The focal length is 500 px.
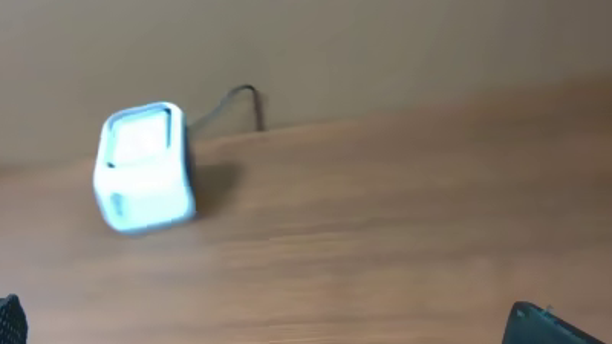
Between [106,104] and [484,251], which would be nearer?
[484,251]

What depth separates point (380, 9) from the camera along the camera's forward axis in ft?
1.842

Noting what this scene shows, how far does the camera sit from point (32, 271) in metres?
0.470

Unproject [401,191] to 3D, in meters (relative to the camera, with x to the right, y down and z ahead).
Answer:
(0.086, 0.018, 0.465)

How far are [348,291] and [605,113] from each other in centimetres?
33.3

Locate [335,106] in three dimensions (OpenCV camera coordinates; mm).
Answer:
(37, -83, 628)

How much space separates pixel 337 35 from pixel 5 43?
43.0 centimetres

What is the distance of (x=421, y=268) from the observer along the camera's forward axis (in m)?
0.374

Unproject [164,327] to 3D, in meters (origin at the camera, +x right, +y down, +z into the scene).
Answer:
(-0.106, 0.117, 0.371)

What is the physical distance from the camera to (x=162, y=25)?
1.911 ft

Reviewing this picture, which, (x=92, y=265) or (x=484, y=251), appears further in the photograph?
(x=92, y=265)

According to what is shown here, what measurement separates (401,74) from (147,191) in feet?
1.071

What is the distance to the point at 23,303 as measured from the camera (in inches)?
16.89

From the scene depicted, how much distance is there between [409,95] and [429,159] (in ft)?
0.454

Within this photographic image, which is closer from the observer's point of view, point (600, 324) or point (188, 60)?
point (600, 324)

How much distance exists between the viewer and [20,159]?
703 mm

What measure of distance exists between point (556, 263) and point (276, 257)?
0.671 ft

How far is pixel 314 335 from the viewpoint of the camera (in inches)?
13.30

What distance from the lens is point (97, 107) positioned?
0.649 meters

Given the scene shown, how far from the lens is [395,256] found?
0.391 m

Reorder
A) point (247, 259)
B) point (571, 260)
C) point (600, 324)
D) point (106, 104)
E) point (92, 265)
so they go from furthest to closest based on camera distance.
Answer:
1. point (106, 104)
2. point (92, 265)
3. point (247, 259)
4. point (571, 260)
5. point (600, 324)

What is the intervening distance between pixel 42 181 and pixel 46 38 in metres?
0.196

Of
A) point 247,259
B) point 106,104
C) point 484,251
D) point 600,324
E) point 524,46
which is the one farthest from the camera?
point 106,104
